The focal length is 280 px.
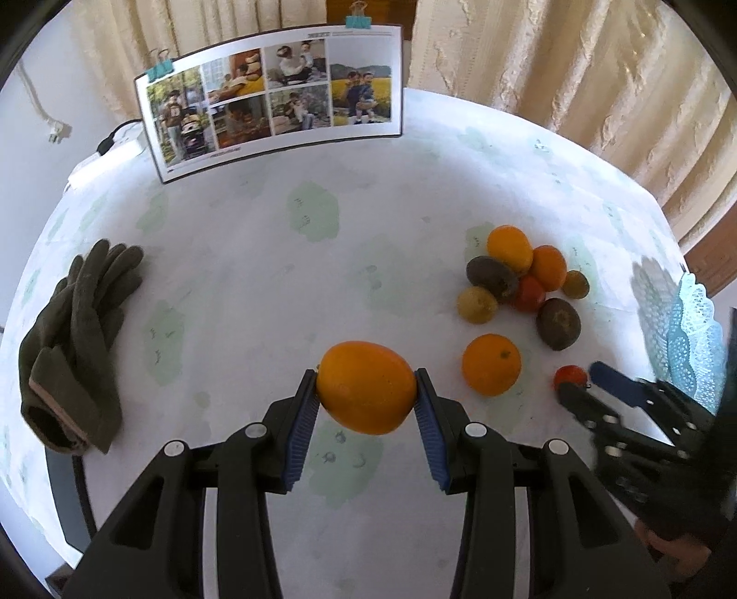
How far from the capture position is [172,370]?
16.7cm

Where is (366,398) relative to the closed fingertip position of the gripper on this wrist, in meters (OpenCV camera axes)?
(0.001, -0.001, -0.033)

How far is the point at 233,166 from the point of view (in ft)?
0.858

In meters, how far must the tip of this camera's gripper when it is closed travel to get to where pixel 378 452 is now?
0.063

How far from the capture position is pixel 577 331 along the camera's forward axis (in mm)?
176

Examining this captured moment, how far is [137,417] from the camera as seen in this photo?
0.149m

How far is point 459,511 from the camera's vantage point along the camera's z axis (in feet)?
0.459

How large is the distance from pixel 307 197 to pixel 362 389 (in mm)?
198

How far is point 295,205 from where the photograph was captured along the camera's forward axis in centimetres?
23.6

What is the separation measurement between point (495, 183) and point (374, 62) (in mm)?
187

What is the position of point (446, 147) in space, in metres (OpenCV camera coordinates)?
(0.096, -0.185, 0.288)

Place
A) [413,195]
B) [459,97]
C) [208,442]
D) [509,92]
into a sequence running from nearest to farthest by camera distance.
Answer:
[208,442]
[413,195]
[509,92]
[459,97]

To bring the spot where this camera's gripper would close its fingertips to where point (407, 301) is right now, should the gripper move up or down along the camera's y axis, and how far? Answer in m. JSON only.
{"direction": "up", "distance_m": 0.037}

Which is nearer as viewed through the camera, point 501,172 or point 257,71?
point 257,71

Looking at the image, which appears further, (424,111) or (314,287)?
(424,111)

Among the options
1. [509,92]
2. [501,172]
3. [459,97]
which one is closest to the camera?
[501,172]

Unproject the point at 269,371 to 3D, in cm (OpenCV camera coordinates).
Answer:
(-6.3, 4.4, 17.5)

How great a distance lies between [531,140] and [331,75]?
29.8 cm

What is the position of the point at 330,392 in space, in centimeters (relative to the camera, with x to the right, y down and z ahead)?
(-1.3, 3.3, 10.0)

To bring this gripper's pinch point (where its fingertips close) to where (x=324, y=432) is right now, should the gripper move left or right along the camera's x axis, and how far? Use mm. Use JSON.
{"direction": "left", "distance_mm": 25}

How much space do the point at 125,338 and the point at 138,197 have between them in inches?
7.35

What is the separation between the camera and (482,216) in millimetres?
243

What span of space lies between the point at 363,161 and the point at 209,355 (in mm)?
232

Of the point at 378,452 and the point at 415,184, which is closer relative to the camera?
the point at 378,452

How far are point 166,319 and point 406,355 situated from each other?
0.186 meters

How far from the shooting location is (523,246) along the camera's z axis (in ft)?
0.634

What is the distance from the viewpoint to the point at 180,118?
0.205 metres
